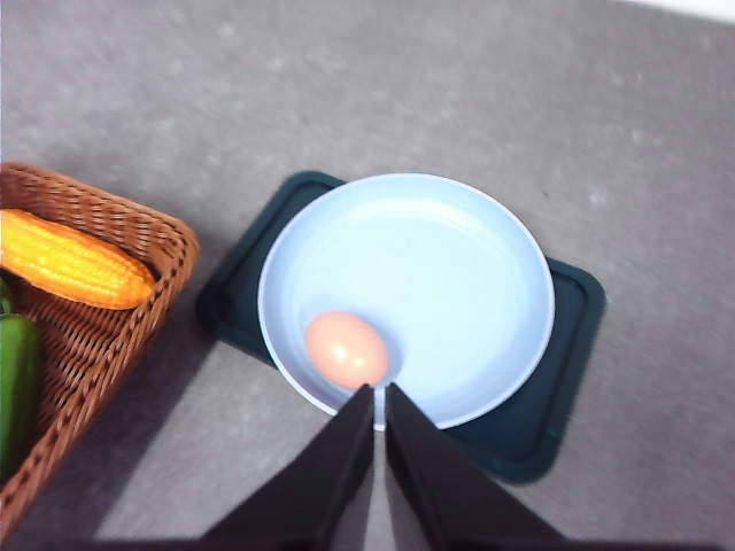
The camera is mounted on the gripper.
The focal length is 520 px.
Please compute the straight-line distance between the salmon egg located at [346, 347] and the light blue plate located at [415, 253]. Roughly 10.5 cm
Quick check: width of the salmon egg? Roughly 5.7 cm
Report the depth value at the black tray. Roughly 32.3 cm
